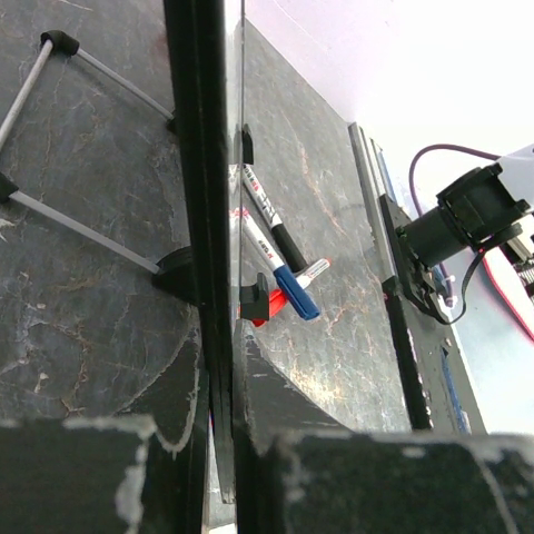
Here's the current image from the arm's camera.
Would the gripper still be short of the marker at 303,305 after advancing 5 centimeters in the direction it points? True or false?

true

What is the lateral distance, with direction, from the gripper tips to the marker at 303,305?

right 0.051 meters

